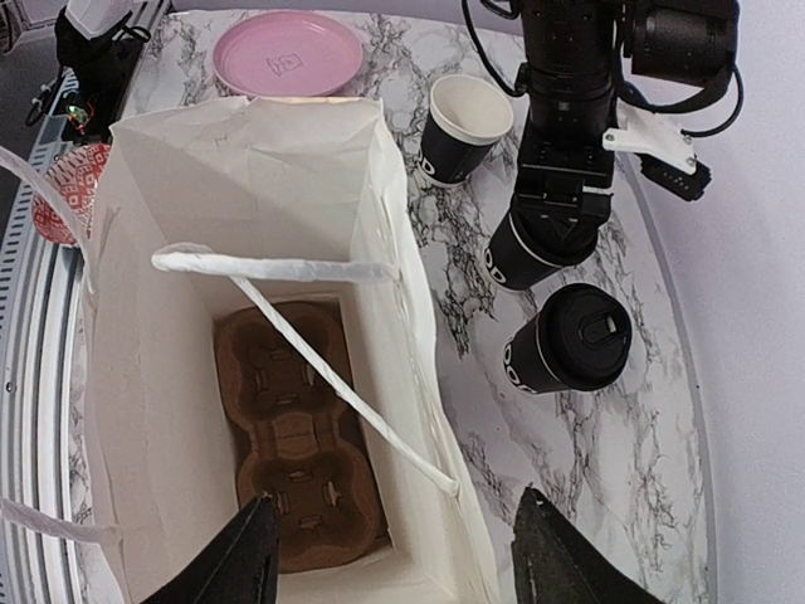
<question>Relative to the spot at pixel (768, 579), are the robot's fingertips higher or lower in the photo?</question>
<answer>higher</answer>
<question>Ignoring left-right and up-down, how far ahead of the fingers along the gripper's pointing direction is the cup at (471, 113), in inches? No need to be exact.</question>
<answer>roughly 15 in</answer>
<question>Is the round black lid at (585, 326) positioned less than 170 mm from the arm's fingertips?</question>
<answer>no</answer>
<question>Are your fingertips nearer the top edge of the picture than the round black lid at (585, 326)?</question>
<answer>no</answer>
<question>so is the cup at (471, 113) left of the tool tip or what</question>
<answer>no</answer>
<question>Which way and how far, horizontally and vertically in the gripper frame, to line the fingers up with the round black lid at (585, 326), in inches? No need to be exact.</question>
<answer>6 in right / 3 in down</answer>
